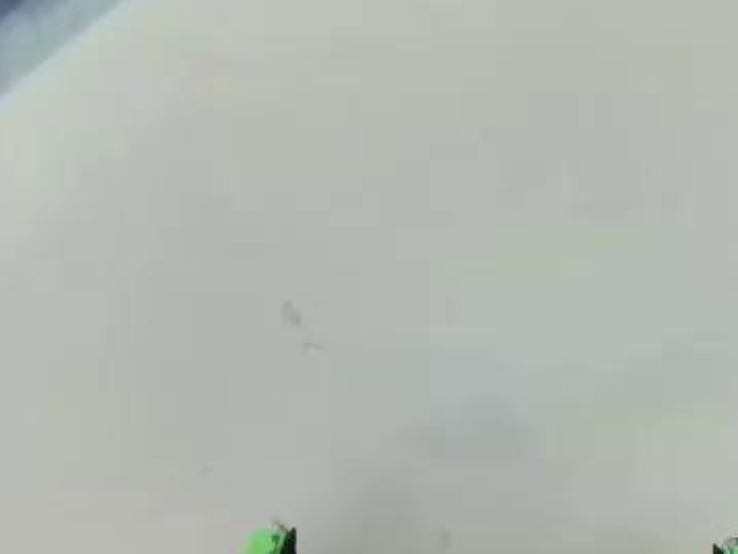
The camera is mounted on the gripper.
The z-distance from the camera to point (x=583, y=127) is 25 centimetres.
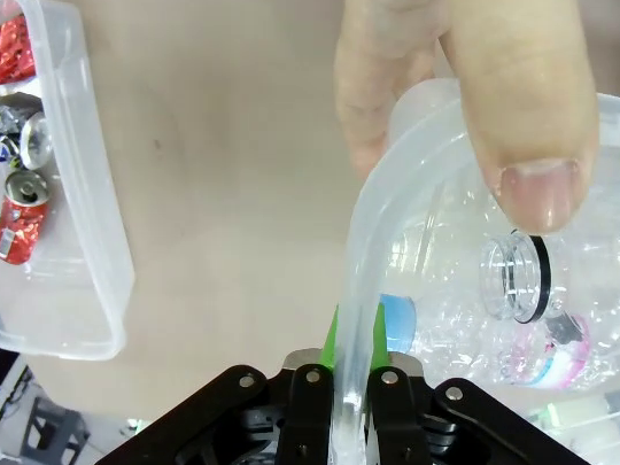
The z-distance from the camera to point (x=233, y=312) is 45 centimetres.
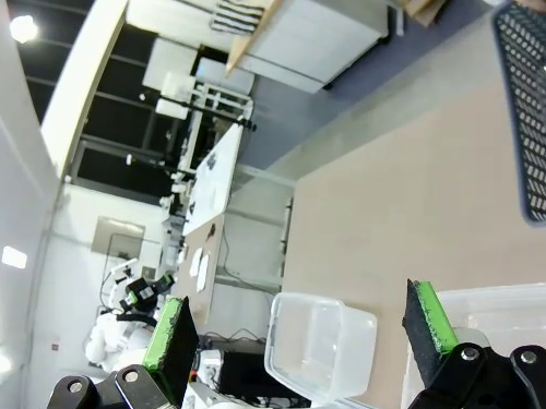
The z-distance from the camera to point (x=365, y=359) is 74 centimetres.
